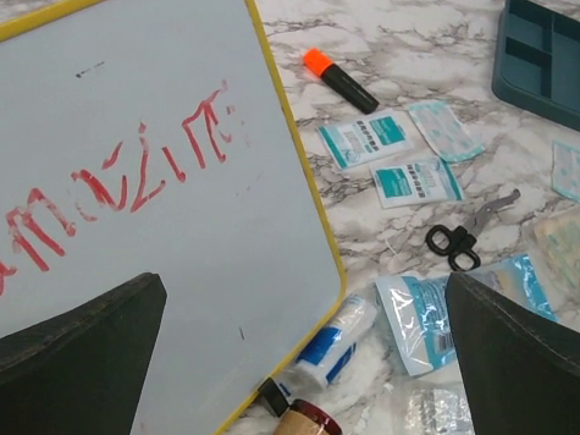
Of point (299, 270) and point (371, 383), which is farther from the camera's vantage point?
point (371, 383)

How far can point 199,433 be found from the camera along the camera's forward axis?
0.33m

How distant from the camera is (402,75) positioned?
60.3cm

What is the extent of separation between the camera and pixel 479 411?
4.54 inches

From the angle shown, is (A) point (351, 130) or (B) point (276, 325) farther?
(A) point (351, 130)

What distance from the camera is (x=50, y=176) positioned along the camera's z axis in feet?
0.76

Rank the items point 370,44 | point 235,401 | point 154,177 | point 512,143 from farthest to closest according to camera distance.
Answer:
point 370,44, point 512,143, point 235,401, point 154,177

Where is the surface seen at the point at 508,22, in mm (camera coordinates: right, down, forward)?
(318, -284, 673)

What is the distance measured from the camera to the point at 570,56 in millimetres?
693

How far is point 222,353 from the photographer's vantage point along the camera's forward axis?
32.5cm

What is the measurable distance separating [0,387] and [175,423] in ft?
0.84

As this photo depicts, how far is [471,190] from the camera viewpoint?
52.7cm

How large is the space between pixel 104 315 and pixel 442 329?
35.5cm

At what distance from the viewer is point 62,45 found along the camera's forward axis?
0.22 metres

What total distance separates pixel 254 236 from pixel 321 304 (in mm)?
99

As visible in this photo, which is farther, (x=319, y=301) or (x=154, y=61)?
(x=319, y=301)

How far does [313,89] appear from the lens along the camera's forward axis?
1.837 feet

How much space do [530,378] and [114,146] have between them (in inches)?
8.63

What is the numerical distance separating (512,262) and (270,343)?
272mm

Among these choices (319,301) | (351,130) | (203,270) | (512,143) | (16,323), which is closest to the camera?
(16,323)

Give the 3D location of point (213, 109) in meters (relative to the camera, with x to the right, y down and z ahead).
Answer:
(-0.044, -0.062, 0.281)

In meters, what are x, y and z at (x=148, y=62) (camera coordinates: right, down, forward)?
(-0.072, -0.079, 0.250)

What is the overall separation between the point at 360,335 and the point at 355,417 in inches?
2.58
